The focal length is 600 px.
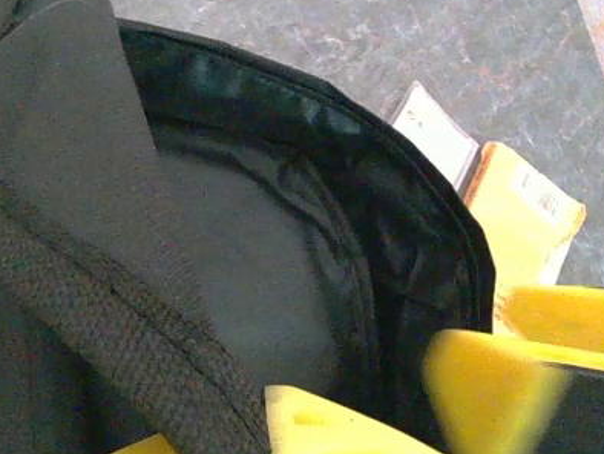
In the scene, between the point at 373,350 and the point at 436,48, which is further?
the point at 436,48

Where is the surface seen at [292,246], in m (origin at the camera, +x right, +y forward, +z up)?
(-0.007, 0.373, -0.012)

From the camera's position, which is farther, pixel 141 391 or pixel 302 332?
pixel 302 332

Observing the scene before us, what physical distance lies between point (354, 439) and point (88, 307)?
34mm

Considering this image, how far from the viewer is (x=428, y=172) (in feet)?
1.077

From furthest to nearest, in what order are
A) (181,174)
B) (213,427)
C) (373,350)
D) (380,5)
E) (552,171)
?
1. (552,171)
2. (380,5)
3. (373,350)
4. (181,174)
5. (213,427)

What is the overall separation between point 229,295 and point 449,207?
0.132 m

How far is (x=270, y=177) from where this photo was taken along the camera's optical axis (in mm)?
365

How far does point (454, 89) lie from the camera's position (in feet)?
1.844

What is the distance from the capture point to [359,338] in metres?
0.376

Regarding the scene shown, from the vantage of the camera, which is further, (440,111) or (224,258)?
(440,111)

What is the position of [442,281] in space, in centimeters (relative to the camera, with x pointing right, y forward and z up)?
(7.8, 35.0, -3.0)

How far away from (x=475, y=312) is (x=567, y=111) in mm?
404

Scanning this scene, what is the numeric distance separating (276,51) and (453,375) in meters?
0.353

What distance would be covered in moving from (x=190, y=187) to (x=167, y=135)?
0.108ft

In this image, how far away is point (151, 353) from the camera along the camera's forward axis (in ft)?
0.214

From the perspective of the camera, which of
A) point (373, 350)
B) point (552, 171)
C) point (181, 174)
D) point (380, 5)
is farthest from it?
point (552, 171)

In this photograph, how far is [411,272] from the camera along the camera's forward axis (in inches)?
14.28

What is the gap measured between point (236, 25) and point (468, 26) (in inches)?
10.21

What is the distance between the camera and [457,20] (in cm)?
58.5

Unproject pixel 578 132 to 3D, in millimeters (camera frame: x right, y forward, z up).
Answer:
(289, 652, 99)

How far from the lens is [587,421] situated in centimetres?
13.0

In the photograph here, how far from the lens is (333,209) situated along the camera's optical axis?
37.7cm
